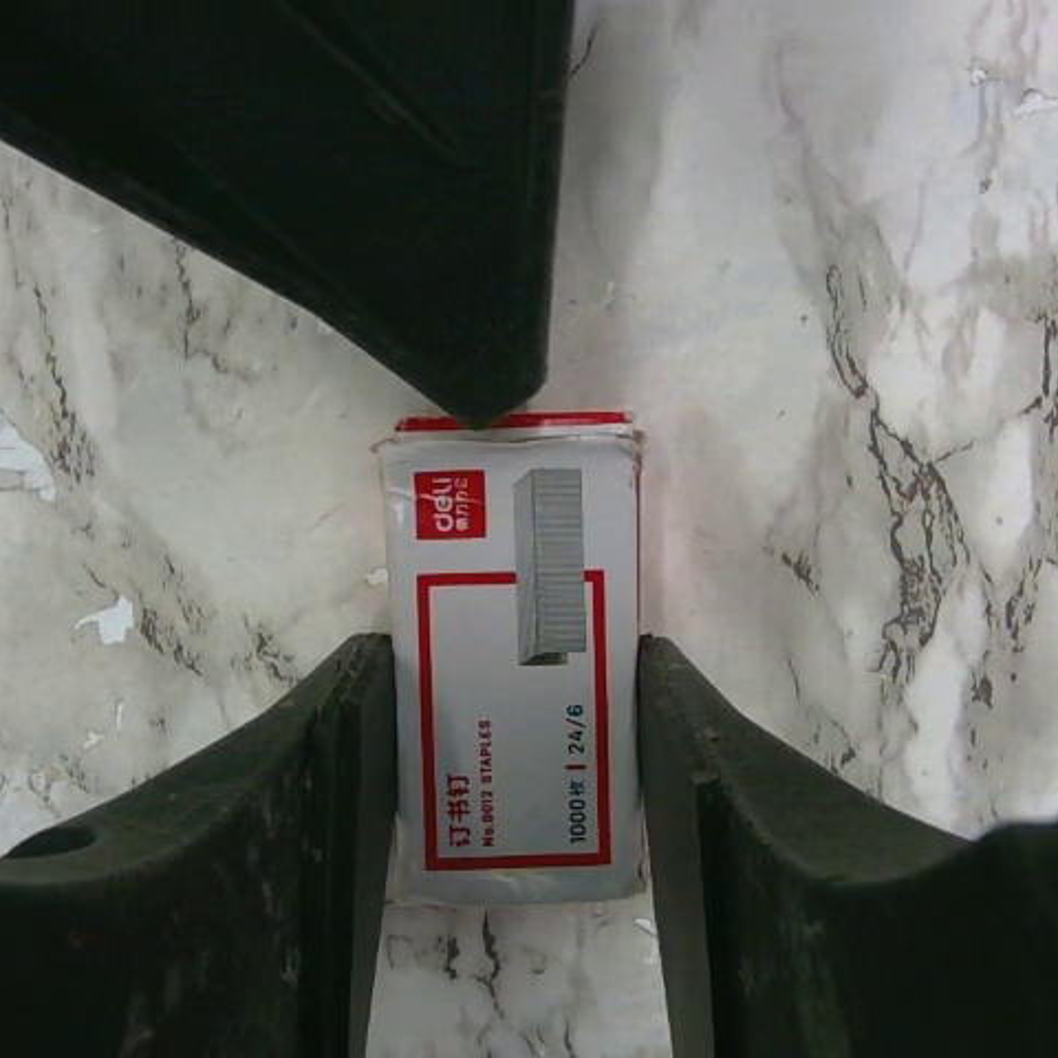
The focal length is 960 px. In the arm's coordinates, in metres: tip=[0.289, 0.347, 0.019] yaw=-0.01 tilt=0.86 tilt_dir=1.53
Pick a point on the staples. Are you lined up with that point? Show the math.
Staples: at (514, 664)
Where the gripper would land if it went straight down: (516, 655)
Offset right in the image ≈ 0.000 m
Offset up in the image ≈ 0.001 m
Image right, in the arm's axes = (cos(yaw), sin(yaw)) = (cos(-0.01), sin(-0.01)) = (1.000, -0.010)
Image up, in the arm's axes = (-sin(yaw), cos(yaw)) = (0.010, 1.000)
Move = offset right × image right + offset up × image up = 0.000 × (1.000, -0.010) + 0.001 × (0.010, 1.000) = (0.000, 0.001) m
New position = tip + move = (0.289, 0.347) + (0.000, 0.001) = (0.289, 0.348) m
Length of the move = √(0.000² + 0.001²) = 0.001 m
Lined up (within 0.02 m)? 0.001 < 0.02, so yes
